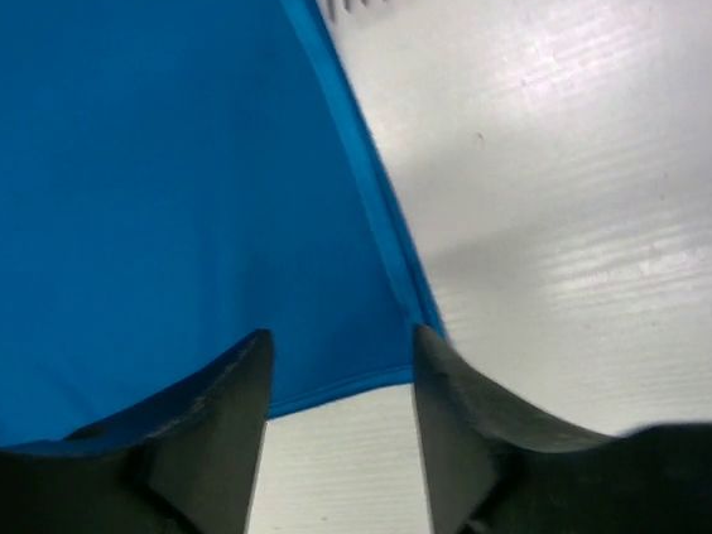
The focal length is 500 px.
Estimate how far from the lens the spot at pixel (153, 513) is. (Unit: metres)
Around 0.061 m.

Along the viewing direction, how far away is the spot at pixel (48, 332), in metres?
0.269 m or so.

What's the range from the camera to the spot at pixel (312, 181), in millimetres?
Looks like 212 mm.

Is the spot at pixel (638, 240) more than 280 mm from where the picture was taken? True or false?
False.

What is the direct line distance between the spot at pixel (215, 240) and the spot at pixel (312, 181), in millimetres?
That's roughly 55 mm.

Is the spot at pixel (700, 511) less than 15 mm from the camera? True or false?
False.

